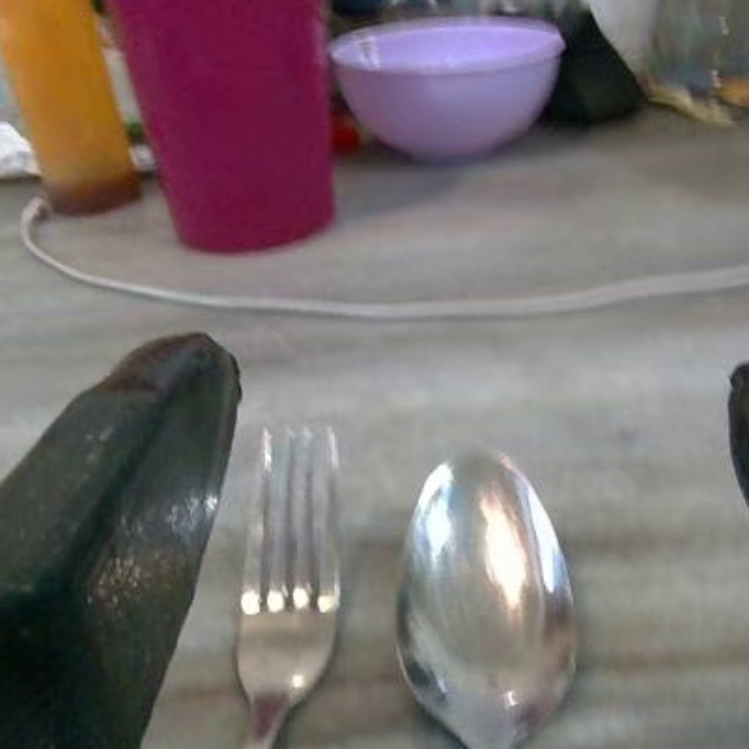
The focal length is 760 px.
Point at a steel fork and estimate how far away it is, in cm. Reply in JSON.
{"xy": [288, 598], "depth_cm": 18.3}
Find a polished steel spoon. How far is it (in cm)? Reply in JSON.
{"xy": [484, 594], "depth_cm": 16.5}
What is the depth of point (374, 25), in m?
0.52
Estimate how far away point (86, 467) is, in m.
0.07
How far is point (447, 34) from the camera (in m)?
0.51
